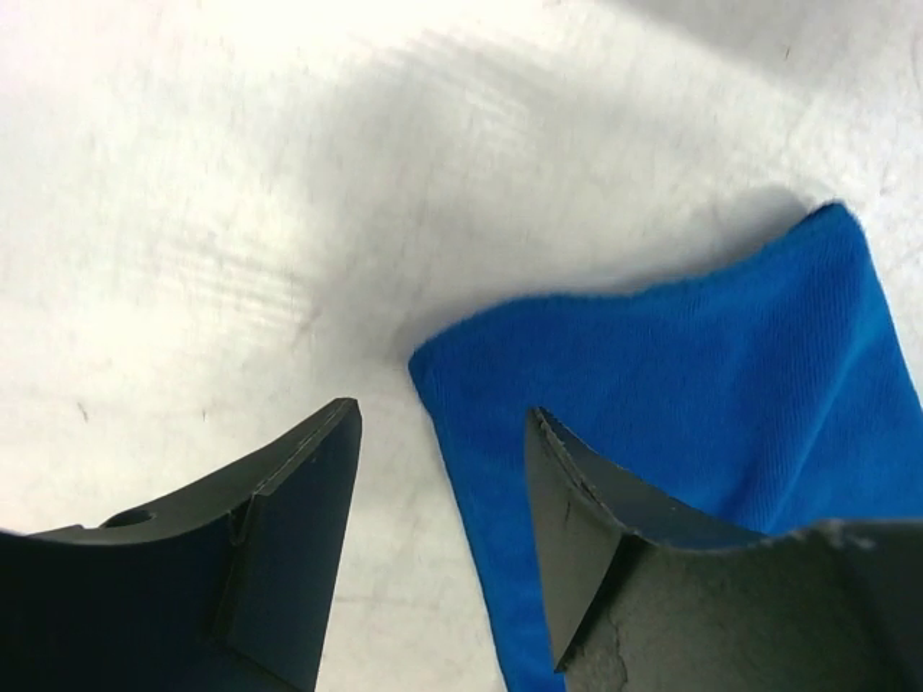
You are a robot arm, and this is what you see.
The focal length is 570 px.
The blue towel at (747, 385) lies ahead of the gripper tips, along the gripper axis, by 3.4 cm.
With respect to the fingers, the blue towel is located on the right.
